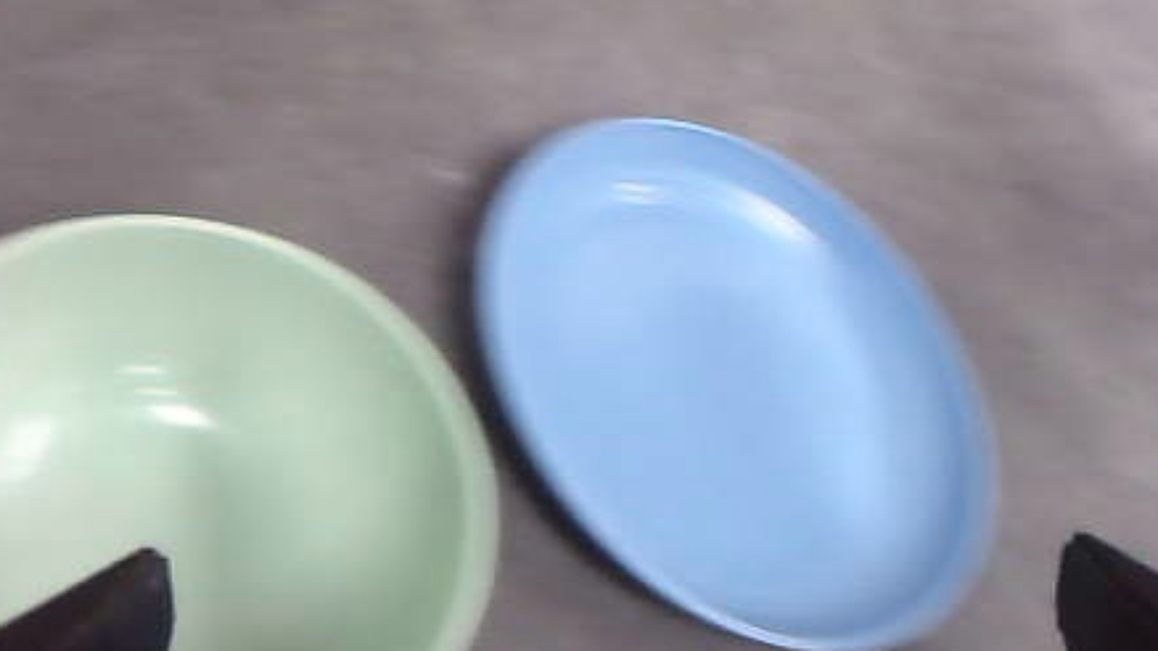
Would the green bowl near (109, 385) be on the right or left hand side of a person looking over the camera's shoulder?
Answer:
left
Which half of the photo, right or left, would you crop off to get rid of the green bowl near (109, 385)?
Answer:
left
